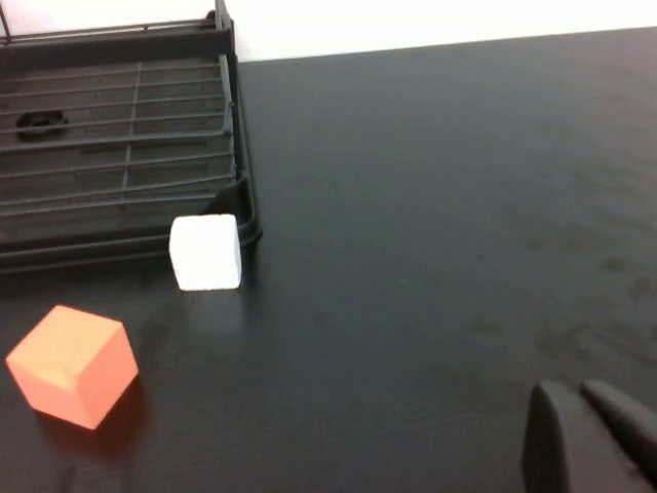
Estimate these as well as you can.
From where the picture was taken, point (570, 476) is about 3.4 in away.
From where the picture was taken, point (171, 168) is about 18.5 in away.
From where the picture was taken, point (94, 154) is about 18.9 in away.
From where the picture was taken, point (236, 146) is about 18.0 in away.
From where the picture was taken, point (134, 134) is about 20.2 in away.
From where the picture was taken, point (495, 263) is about 15.6 in away.
